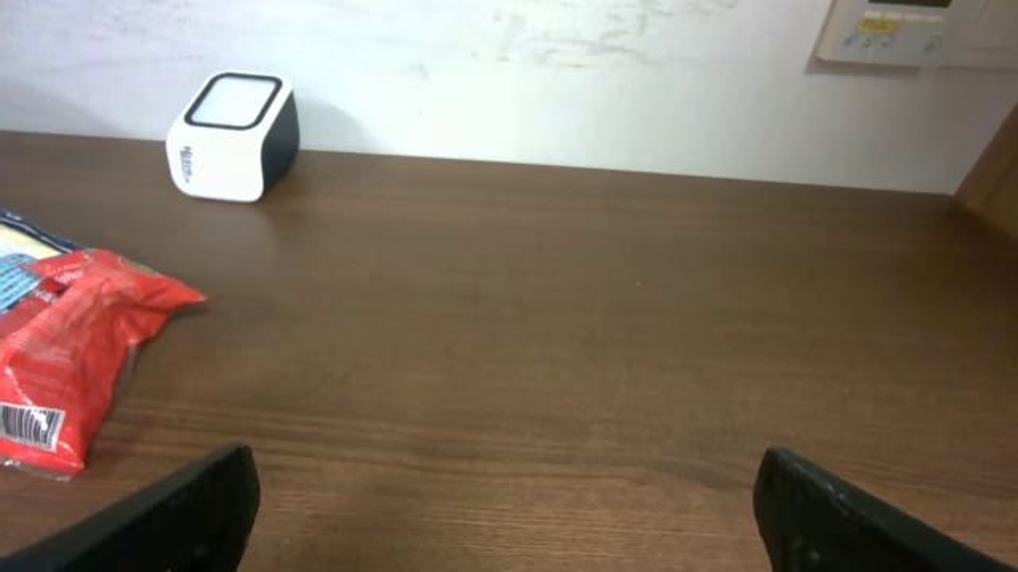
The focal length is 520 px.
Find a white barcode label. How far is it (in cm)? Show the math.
Pixel: (29, 423)
Edge pixels: (27, 446), (32, 407)
Size in the image = √((32 - 27)² + (446 - 407)²) = 39 px
Real size ≈ 1.9 cm
Distance from the camera = focal length × real size / size in the image = 520 × 1.9 / 39 = 25.3 cm
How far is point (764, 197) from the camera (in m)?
0.590
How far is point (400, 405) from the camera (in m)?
0.309
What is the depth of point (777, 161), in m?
0.610
